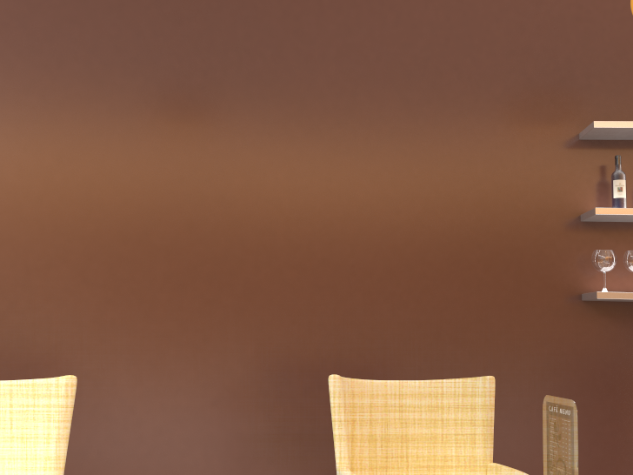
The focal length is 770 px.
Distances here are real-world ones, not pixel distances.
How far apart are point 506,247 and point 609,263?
1.69ft

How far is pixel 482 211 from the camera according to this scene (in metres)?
4.15

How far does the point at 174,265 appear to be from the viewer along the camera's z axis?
3.83m

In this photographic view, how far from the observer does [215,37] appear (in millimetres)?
4010

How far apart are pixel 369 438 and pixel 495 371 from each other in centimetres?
118

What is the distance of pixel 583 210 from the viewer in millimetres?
4164

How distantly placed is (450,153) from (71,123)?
197 centimetres

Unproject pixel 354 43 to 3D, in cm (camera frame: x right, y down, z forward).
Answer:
(20, -104, 418)

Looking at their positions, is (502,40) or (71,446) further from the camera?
(502,40)

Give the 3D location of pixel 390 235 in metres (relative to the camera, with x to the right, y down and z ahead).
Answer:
(0.39, -0.01, 4.09)

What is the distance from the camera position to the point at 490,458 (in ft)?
10.3

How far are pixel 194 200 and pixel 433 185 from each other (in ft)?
4.18

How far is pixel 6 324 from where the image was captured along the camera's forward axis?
11.7 feet

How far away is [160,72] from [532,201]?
2074 mm

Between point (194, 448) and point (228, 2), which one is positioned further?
point (228, 2)

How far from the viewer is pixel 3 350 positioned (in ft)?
11.6

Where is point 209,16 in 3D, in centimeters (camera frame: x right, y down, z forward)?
(-56, -116, 402)

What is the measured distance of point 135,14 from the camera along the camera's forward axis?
390cm

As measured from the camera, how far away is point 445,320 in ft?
13.4

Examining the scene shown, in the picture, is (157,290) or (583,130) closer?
(157,290)

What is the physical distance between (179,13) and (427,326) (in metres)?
2.07
